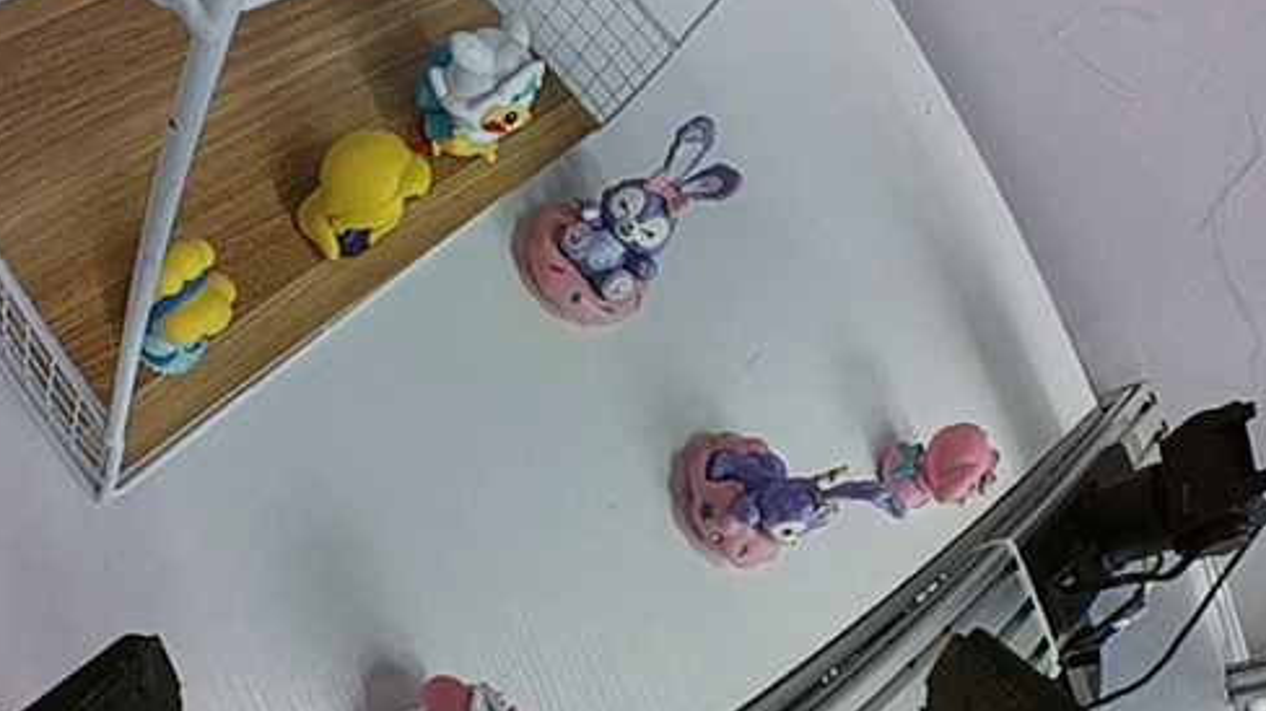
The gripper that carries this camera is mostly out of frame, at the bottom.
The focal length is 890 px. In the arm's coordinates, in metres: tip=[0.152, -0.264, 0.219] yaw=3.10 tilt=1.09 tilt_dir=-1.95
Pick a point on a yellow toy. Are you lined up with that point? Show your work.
Yellow toy: pixel (369, 169)
Spot straight below the gripper: (202, 693)
Offset right in the image ≈ 0.019 m
Offset up in the image ≈ 0.176 m
Image right, in the arm's axes = (cos(yaw), sin(yaw)) = (cos(3.10), sin(3.10)) = (-0.999, 0.042)
Image up, in the arm's axes = (-sin(yaw), cos(yaw)) = (-0.042, -0.999)
Move = offset right × image right + offset up × image up = 0.019 × (-0.999, 0.042) + 0.176 × (-0.042, -0.999) = (-0.026, -0.175) m
Target = tip + move = (0.152, -0.264) + (-0.026, -0.175) = (0.126, -0.439) m
Distance to move = √((-0.026)² + (-0.175)²) = 0.177 m
Lined up (within 0.02 m)? 0.177 ≥ 0.02, so no
